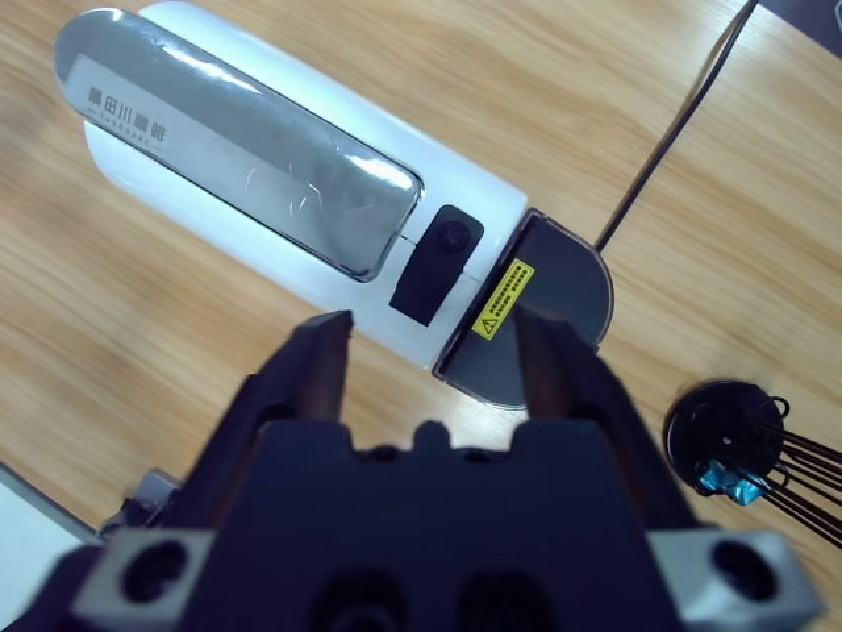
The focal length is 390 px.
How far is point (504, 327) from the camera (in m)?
0.213
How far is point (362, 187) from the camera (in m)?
0.159
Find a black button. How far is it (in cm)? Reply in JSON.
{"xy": [441, 257], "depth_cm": 15.9}
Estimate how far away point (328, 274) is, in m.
0.169
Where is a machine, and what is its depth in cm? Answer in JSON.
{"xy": [265, 173], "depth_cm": 16.1}
